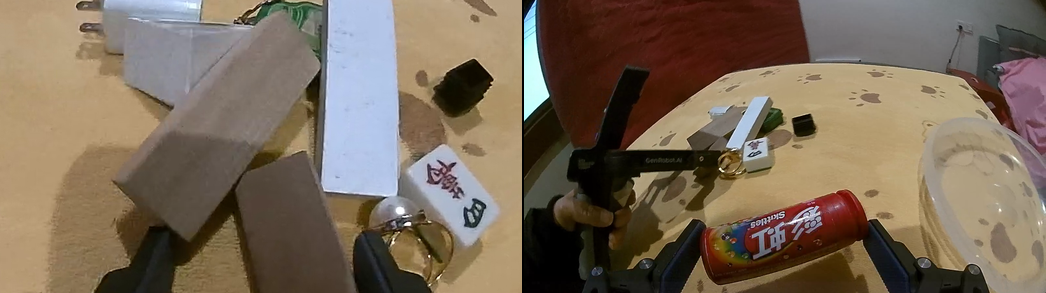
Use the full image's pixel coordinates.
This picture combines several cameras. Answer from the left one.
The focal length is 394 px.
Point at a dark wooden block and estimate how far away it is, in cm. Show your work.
Pixel: (296, 257)
Opposite edges: (248, 262), (339, 235)
Size in the image = √((339 − 248)² + (262 − 235)²) = 95 px
Actual size ≈ 3.0 cm
Depth = focal length × actual size ÷ size in the image = 394 × 3.0 ÷ 95 = 12.4 cm
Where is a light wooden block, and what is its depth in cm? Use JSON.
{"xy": [220, 136], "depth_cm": 12.7}
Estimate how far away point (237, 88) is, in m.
0.131
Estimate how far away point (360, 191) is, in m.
0.136
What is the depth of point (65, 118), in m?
0.147
